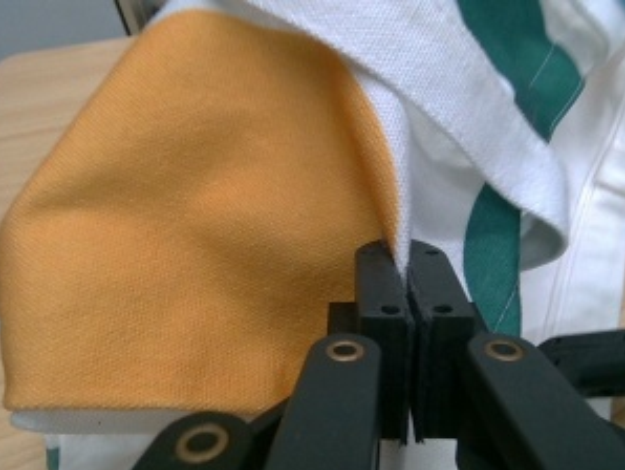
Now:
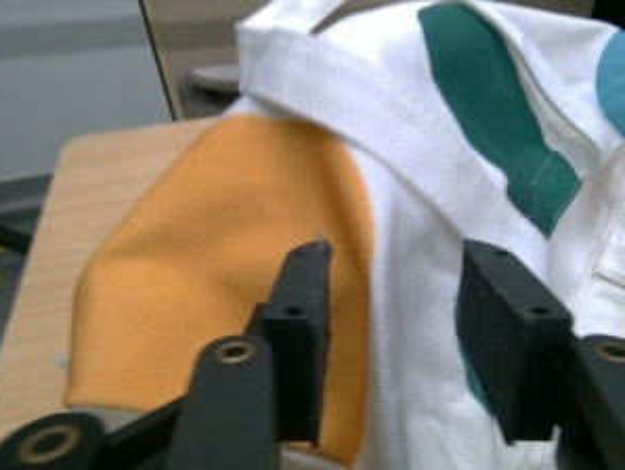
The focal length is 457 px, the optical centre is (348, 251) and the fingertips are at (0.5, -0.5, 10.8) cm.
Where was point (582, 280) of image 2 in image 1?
[582, 189]
